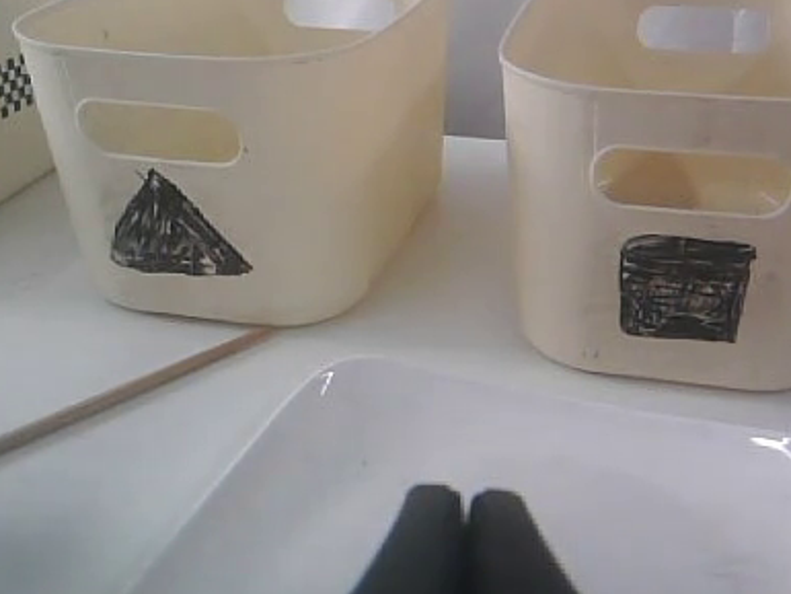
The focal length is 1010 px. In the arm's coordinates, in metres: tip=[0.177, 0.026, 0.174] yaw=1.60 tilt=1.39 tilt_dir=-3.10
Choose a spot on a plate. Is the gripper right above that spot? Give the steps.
Plate: pixel (631, 553)
Where the gripper would land: below the image
Offset right in the image ≈ 0.053 m
Offset up in the image ≈ 0.178 m
Image right, in the arm's axes = (cos(yaw), sin(yaw)) = (cos(1.60), sin(1.60)) = (-0.029, 1.000)
Image up, in the arm's axes = (-sin(yaw), cos(yaw)) = (-1.000, -0.029)
Move = offset right × image right + offset up × image up = 0.053 × (-0.029, 1.000) + 0.178 × (-1.000, -0.029) = (-0.180, 0.048) m
New position = tip + move = (0.177, 0.026) + (-0.180, 0.048) = (-0.003, 0.074) m
Distance to move = √((-0.180)² + 0.048²) = 0.186 m
Lined up (within 0.02 m)? 0.186 ≥ 0.02, so no
